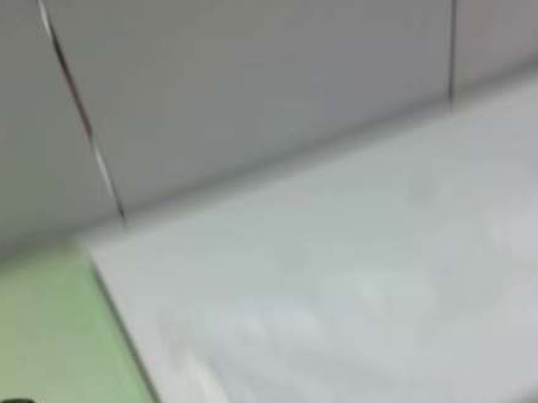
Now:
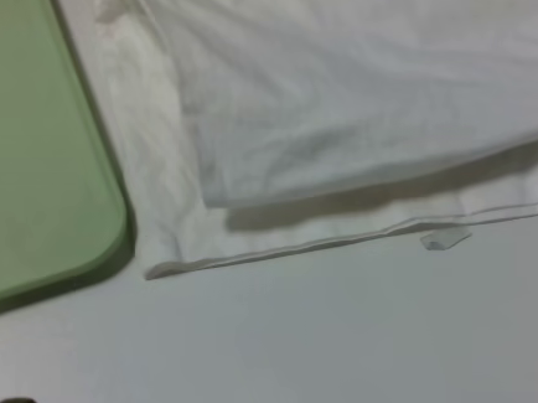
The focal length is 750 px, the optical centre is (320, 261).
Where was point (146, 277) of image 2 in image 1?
out of view
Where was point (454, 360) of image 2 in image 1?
out of view
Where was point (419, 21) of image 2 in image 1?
[409, 309]
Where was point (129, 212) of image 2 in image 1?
out of view
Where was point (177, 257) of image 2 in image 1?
out of view
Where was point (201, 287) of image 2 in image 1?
out of view
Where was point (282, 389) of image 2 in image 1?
out of view
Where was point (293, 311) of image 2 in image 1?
out of view
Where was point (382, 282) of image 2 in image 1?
out of view
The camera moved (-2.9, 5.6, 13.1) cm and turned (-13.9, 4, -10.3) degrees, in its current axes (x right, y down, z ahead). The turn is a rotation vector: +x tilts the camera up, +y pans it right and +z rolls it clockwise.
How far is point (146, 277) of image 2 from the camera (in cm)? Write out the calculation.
Same point in image 1: out of view, so can't triangulate
Depth by eye ≈ 40.0 cm
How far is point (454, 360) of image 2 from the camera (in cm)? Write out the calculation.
Same point in image 1: out of view, so can't triangulate
Depth by eye ≈ 38.8 cm
